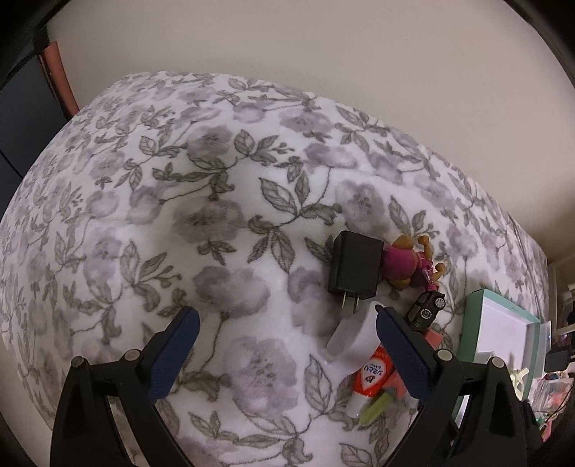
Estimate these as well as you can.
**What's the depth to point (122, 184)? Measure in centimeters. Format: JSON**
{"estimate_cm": 22.1}

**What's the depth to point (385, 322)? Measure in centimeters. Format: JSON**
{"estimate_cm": 10.6}

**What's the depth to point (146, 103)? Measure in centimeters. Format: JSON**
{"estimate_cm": 29.3}

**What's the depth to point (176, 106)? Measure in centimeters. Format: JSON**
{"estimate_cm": 28.7}

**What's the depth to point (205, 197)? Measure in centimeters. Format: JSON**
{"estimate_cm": 22.2}

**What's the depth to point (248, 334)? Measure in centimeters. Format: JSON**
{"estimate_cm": 17.5}

